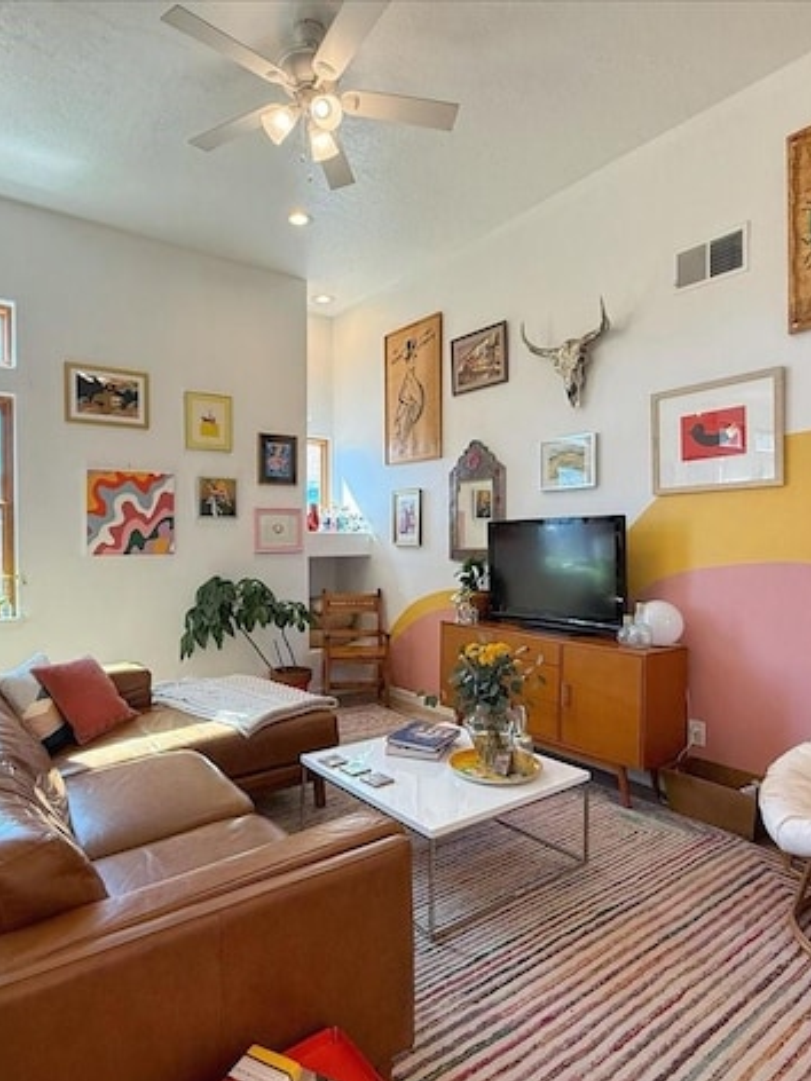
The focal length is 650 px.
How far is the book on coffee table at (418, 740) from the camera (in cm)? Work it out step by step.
Endpoints: (386, 736), (457, 744)
True span ≈ 29.5 cm
Apparent span = √((457 - 386)² + (744 - 736)²) = 71 px
Depth = focal length · true span / apparent span = 650 · 29.5 / 71 = 270.1 cm
